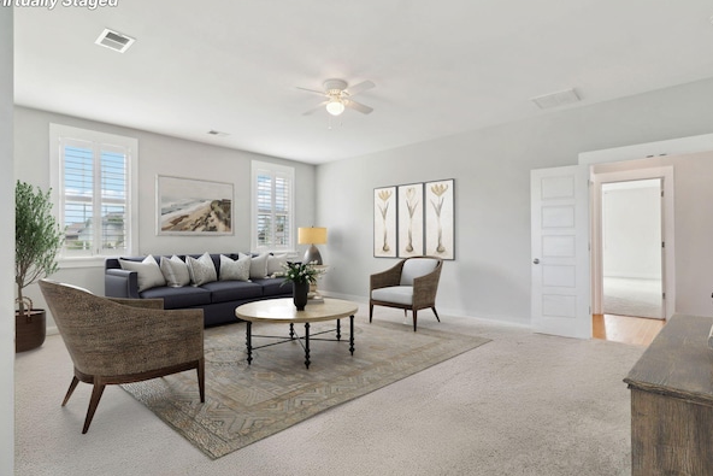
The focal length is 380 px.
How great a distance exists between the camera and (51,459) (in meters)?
1.96

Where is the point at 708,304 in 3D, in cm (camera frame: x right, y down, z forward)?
(453, 85, 479)

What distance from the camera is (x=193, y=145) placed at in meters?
5.99

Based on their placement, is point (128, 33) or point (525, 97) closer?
point (128, 33)

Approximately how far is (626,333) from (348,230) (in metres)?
4.55

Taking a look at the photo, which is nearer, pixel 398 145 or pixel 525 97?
pixel 525 97

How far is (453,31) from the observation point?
9.43 ft

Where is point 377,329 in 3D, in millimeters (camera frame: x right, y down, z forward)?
(262, 1131, 4661)

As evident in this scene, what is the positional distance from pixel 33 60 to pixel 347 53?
2.75 meters

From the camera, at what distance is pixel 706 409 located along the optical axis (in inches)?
40.4

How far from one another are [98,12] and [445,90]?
119 inches

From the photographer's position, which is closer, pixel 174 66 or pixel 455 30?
pixel 455 30

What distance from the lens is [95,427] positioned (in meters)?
2.31

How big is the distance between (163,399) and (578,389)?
9.97 ft

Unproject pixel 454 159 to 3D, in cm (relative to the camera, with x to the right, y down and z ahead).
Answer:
(147, -116, 565)

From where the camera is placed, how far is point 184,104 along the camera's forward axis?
4.40 m

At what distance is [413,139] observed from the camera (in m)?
5.90

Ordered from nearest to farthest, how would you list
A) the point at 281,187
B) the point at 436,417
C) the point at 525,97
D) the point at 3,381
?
the point at 3,381 < the point at 436,417 < the point at 525,97 < the point at 281,187

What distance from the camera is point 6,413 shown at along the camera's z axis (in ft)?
5.45

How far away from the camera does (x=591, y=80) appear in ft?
12.2

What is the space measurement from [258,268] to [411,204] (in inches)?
103

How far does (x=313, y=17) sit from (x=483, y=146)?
337cm

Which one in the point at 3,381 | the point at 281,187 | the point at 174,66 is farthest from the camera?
the point at 281,187
